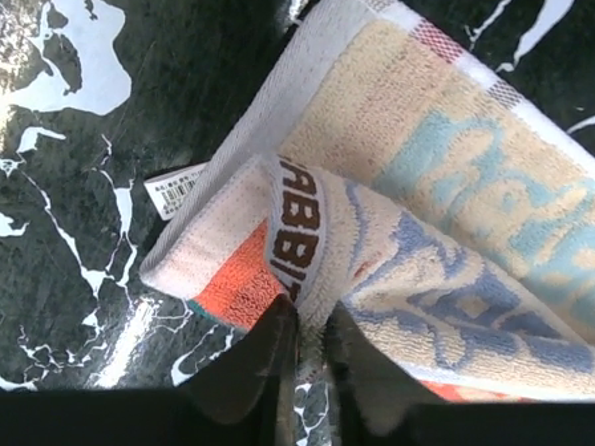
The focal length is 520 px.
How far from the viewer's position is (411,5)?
0.142 metres

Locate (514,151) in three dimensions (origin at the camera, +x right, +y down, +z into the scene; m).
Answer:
(0.072, -0.024, 0.170)

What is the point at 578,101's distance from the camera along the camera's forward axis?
0.166 meters

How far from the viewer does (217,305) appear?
6.52 inches

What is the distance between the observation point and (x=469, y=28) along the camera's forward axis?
0.483 feet

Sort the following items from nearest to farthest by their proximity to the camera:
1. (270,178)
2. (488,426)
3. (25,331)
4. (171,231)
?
(488,426) → (270,178) → (171,231) → (25,331)

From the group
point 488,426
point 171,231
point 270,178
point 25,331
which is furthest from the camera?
point 25,331

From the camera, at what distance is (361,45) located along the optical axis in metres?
0.143

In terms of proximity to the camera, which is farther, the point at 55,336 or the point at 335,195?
the point at 55,336

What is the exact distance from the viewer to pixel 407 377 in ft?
0.280

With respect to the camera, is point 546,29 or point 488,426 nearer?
point 488,426

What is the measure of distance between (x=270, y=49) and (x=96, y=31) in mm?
45

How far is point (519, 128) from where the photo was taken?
165 millimetres

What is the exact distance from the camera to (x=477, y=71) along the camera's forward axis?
0.501ft

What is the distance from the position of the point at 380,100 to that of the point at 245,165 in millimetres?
45

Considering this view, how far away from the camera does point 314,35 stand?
141 millimetres

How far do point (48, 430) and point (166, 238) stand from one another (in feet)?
0.444

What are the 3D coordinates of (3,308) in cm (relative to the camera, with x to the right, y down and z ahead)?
(-10.1, 3.0, 18.0)

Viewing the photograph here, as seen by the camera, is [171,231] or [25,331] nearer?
[171,231]

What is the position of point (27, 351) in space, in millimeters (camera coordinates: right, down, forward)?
(-100, 48, 193)

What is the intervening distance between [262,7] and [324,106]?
3.2 cm

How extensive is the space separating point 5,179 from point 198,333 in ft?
0.285

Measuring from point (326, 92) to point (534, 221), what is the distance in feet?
0.312
